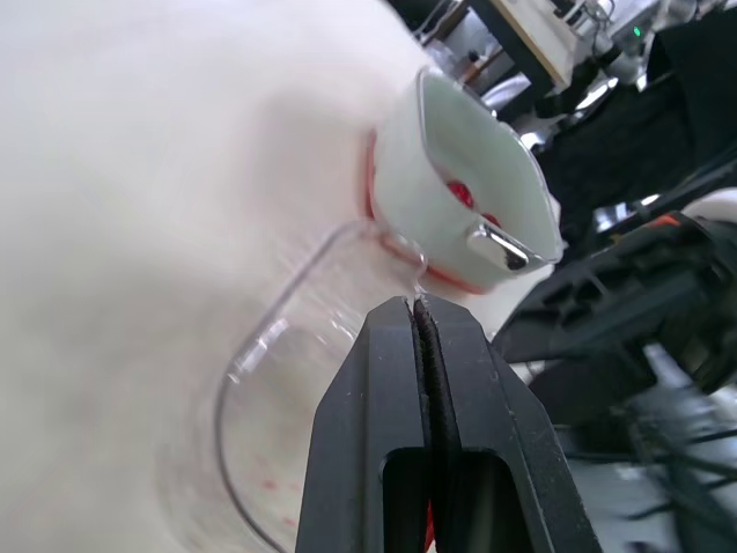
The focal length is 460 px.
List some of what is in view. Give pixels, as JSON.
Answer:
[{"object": "white colander", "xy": [455, 161]}]

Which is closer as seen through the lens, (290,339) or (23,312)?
(23,312)

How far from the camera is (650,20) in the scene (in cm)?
119.1

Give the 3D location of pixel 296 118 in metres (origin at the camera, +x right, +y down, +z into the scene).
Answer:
(-0.054, -0.118, 0.340)

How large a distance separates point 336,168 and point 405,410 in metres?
0.298

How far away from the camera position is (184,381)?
7.70 inches

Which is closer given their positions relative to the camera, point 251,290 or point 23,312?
point 23,312

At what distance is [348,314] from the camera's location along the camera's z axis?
27.5 centimetres

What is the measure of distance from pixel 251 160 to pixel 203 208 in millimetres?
58

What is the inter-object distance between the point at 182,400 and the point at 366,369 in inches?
5.97

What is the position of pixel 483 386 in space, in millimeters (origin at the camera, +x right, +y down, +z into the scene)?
(16, 15, 63)

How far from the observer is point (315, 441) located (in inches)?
2.40

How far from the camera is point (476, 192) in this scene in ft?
1.436

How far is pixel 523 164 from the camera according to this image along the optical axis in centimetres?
40.7

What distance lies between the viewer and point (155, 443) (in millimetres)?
177

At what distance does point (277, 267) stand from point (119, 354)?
95mm

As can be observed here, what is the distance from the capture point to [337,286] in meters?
0.278

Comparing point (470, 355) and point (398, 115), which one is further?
point (398, 115)
